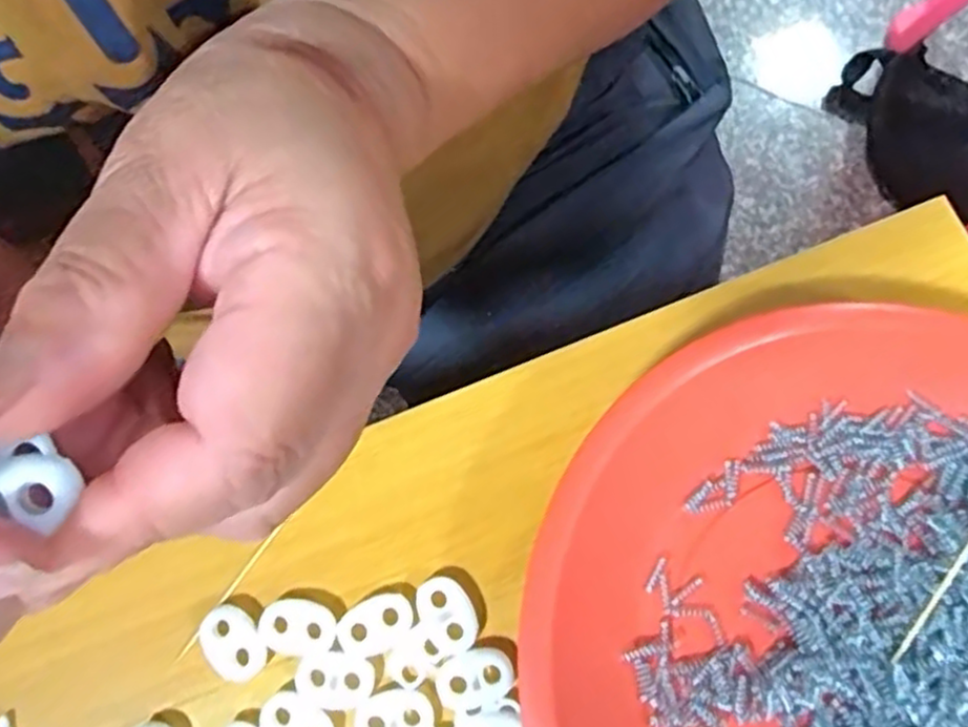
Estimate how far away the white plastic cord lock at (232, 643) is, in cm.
22.2
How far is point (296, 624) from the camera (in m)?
0.220
